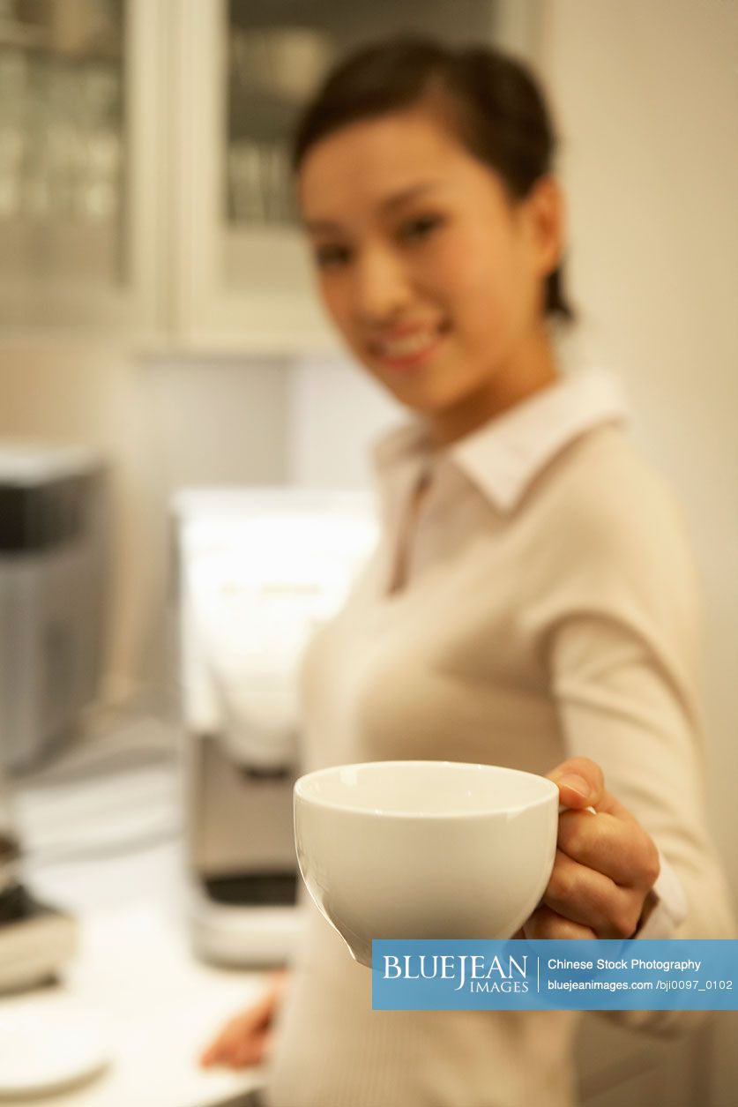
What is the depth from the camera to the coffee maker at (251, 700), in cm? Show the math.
Edges: (275, 487), (275, 967)
Real size across the view ≈ 30.5 cm
Size in pixels = 967 − 487 = 480 px
Focal length ≈ 1230 px
Depth = focal length × real size ÷ size in pixels = 1230 × 30.5 ÷ 480 = 78.2 cm
